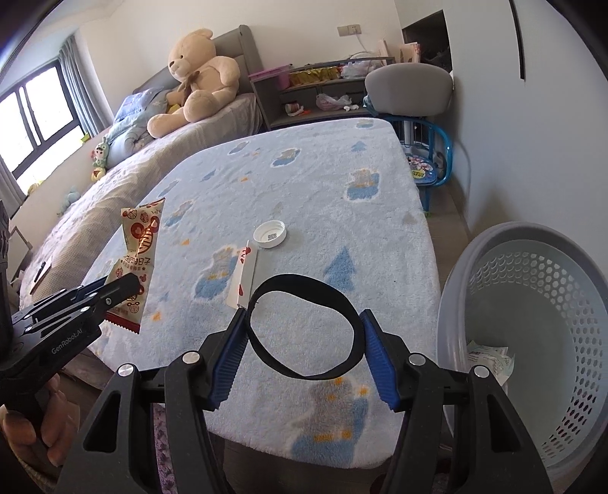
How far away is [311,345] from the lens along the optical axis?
7.05 inches

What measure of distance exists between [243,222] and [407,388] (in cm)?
30.0

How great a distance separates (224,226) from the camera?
0.328 meters

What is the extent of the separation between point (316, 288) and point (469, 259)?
0.450 ft

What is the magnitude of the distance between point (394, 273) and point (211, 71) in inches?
68.02

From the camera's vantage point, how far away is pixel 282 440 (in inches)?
5.05

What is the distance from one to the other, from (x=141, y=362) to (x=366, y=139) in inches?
20.68

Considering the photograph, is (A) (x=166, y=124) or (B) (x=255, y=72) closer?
(A) (x=166, y=124)

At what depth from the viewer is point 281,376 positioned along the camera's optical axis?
0.542ft

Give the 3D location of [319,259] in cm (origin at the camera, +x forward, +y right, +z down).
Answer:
(23.9, 1.6, 0.5)

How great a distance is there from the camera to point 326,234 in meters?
0.263

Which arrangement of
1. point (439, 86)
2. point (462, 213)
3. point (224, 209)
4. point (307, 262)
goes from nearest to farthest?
point (307, 262)
point (224, 209)
point (439, 86)
point (462, 213)

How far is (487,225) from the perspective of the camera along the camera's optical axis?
0.570 m

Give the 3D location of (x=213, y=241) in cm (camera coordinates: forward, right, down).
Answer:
(31.0, -12.8, -1.9)

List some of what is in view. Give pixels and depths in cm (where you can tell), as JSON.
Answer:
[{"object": "black band", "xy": [304, 326]}, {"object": "basket", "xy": [532, 304]}, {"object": "cap", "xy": [269, 235], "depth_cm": 28.2}, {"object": "paper sleeve", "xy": [245, 274], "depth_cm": 23.6}]

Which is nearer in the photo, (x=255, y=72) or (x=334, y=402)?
(x=334, y=402)

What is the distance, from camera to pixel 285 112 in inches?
53.61

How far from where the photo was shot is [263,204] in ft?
1.116
